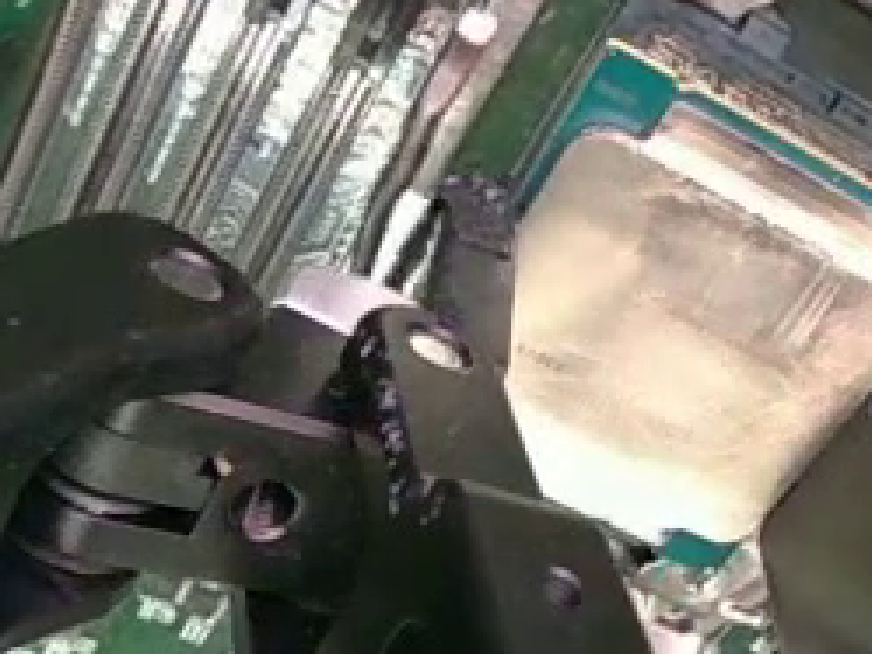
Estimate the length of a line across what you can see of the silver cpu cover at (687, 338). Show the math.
True size: about 4.0 cm
Edge pixels: (519, 251), (842, 419)
Size in pixels = sqrt((842 - 519)^2 + (419 - 251)^2) = 364 px
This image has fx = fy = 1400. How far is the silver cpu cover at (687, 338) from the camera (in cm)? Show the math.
Depth = focal length * true size / size in pixels = 1400 * 4.0 / 364 = 15.4 cm
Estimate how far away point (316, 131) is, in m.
0.156
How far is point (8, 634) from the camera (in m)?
0.093
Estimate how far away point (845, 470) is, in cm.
14.9
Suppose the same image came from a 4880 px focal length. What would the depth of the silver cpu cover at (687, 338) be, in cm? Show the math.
Depth = focal length * true size / size in pixels = 4880 * 4.0 / 364 = 53.6 cm
